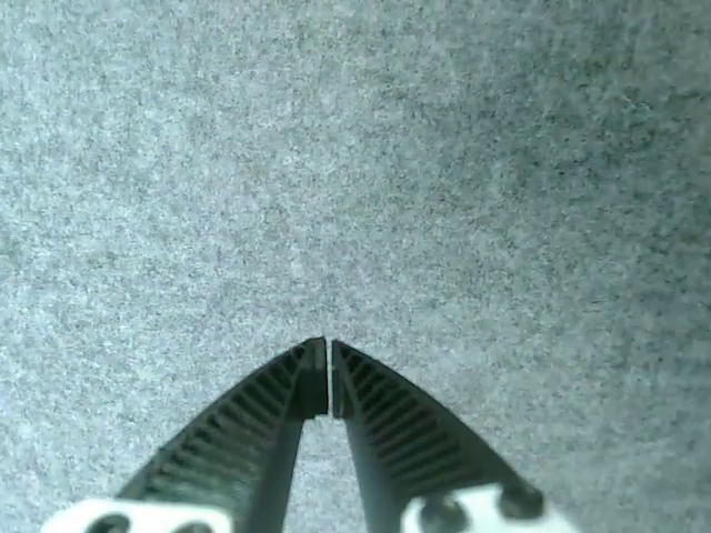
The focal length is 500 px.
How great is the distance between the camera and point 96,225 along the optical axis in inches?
8.89

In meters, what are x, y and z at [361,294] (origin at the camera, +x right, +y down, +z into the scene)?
(0.003, 0.012, 0.214)

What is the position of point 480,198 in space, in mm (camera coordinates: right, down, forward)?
(50, -27, 199)

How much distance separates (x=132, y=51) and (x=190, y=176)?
0.055 metres

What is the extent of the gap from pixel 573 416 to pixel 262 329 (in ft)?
0.454

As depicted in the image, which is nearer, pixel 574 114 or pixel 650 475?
pixel 574 114

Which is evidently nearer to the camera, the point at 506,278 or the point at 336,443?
the point at 506,278

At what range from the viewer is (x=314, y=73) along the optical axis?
0.199 metres

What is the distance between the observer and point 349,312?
21.7 centimetres

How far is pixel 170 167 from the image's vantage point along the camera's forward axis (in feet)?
0.706

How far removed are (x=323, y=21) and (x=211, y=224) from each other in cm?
9.5

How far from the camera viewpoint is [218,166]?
0.212 meters

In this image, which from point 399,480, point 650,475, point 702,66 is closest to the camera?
point 399,480

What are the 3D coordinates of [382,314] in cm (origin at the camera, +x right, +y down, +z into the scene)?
(1.3, 2.0, 21.4)

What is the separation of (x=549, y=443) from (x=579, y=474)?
0.063 feet

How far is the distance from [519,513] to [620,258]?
0.151 m

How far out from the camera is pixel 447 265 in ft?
0.676

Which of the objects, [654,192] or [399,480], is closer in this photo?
[399,480]

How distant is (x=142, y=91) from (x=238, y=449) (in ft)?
0.570

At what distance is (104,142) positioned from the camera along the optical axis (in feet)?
0.712

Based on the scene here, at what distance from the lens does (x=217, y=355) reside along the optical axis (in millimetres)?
230

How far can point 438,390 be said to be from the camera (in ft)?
0.716

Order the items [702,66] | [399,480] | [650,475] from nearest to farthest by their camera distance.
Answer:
1. [399,480]
2. [702,66]
3. [650,475]
